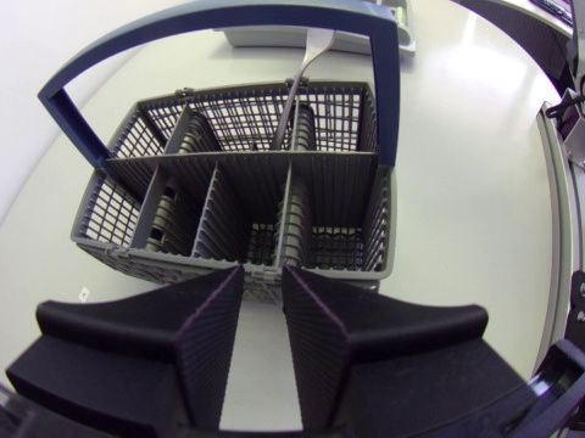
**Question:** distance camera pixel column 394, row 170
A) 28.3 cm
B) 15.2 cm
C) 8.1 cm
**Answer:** B

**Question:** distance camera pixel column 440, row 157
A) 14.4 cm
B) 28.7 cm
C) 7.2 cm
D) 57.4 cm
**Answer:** B

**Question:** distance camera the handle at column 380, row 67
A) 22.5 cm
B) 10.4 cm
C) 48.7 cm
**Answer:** B

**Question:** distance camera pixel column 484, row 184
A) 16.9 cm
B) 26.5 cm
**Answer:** B

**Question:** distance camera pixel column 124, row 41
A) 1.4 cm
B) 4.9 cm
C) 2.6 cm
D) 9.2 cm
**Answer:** D

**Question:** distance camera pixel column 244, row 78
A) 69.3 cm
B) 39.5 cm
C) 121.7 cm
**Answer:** B

